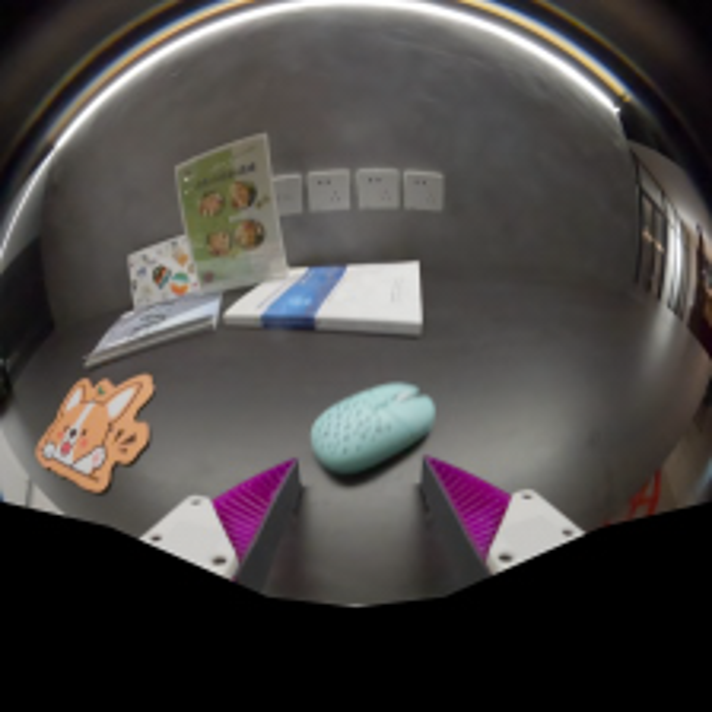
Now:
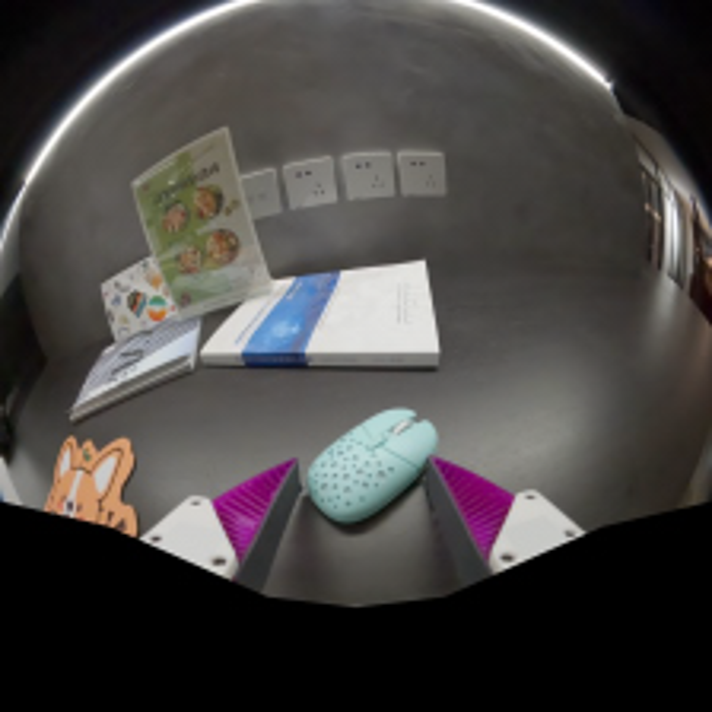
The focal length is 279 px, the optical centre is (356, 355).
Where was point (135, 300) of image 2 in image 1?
[159, 273]
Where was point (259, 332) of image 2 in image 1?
[276, 302]
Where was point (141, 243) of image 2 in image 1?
[175, 222]
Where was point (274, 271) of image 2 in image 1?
[291, 261]
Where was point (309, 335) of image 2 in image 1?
[319, 305]
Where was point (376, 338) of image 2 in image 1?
[373, 311]
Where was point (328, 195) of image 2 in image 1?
[343, 202]
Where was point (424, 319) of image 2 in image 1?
[412, 302]
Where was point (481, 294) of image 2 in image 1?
[465, 293]
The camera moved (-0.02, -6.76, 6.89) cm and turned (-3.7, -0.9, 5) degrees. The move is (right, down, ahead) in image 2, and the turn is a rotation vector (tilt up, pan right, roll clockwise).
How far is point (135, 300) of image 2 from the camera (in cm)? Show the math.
Same point in image 1: (159, 273)
Lens distortion: too large to triangulate
Estimated depth ≈ 44.9 cm
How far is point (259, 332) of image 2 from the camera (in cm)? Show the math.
Same point in image 1: (276, 302)
Lens distortion: small
Without the rotation = (276, 302) rotated by (3.7, 0.9, -5) degrees = (275, 290)
Disparity in y = 290 − 332 = -42 px
Pixels from centre = 290 − 355 = -65 px
Depth = (focal length × move down − pixels from centre × move ahead) / disparity = (279 × (-6.76) − (-65) × 6.89) / (-42) = (-1886.04 − (-447.85)) / (-42) = -1438.19 / (-42) = 34.2 cm
